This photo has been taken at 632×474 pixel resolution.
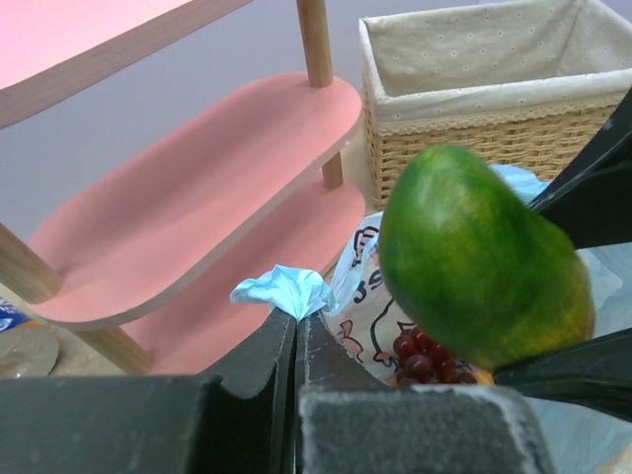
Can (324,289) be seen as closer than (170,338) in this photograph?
Yes

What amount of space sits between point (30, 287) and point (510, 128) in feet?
1.721

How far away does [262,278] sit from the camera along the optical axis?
0.134 meters

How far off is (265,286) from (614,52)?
24.92 inches

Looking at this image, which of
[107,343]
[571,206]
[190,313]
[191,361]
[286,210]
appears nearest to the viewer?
[571,206]

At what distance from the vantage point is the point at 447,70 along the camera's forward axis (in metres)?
0.650

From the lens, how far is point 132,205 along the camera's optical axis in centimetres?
36.2

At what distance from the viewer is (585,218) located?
0.153 metres

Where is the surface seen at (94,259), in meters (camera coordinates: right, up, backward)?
(-0.194, -0.016, -0.324)

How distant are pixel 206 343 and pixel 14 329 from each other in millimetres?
210

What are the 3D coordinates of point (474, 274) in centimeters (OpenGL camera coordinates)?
(4.6, -1.0, -11.5)

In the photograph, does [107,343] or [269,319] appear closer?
[269,319]

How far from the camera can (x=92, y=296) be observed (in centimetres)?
29.9

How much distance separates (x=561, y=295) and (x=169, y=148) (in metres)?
0.397

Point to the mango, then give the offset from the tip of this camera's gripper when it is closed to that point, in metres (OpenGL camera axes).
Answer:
(474, 257), offset (0.053, 0.019, 0.034)

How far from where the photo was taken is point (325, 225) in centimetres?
54.1

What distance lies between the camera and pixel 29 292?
290 millimetres

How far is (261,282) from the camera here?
0.435ft
